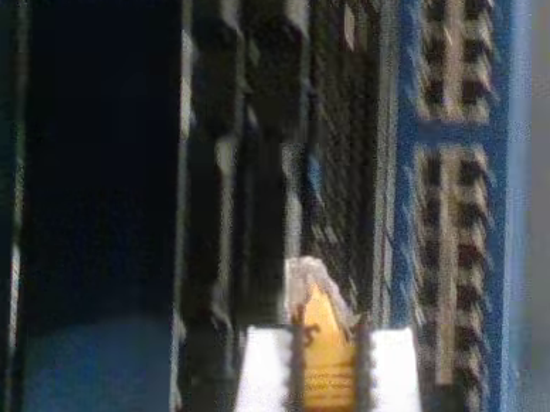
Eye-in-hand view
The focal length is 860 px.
the point at (369, 77) depth (from camera): 0.312 meters
the switch @ (462, 9) camera depth: 0.300 meters
dist the switch @ (462, 9) to the point at (403, 190): 0.069 meters
the point at (236, 6) camera depth: 0.333 meters
the point at (299, 38) z-depth: 0.322 meters
